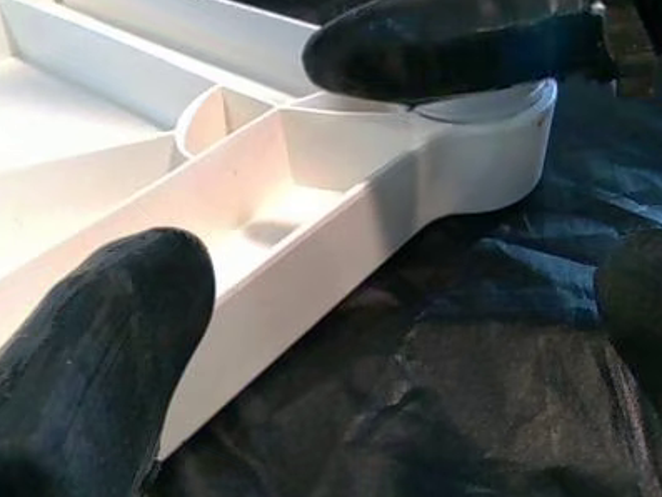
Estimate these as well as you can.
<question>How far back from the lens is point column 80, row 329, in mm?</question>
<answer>70 mm, roughly.</answer>
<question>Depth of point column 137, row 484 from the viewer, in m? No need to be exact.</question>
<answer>Its depth is about 0.08 m.</answer>
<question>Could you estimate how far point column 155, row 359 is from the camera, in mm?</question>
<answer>Somewhere near 82 mm.</answer>
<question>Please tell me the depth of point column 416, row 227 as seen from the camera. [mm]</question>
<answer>The camera is 198 mm from point column 416, row 227.</answer>
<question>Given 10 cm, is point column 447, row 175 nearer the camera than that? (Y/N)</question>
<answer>N</answer>
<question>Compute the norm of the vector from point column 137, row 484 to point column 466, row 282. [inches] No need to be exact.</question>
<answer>Close to 5 in.</answer>
